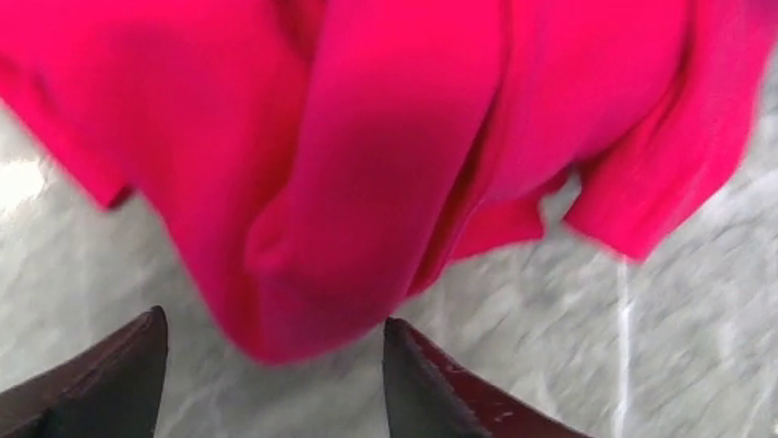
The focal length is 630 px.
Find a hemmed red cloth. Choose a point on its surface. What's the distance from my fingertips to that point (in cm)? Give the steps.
Where the fingertips would meet: at (273, 329), depth ≈ 14.9 cm
Hemmed red cloth: at (344, 67), depth ≈ 11.2 cm
Ahead = object depth - fingertip depth = 11.2 - 14.9 = -3.7 cm
Right of the fingertips ≈ 1.4 cm
Down from the fingertips ≈ -5.1 cm
Total distance = √(ahead² + right² + down²) = √((-3.7)² + 1.4² + (-5.1)²) = 6.5 cm
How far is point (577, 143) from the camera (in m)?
0.133
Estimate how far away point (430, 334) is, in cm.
21.4
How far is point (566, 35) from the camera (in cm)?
12.2
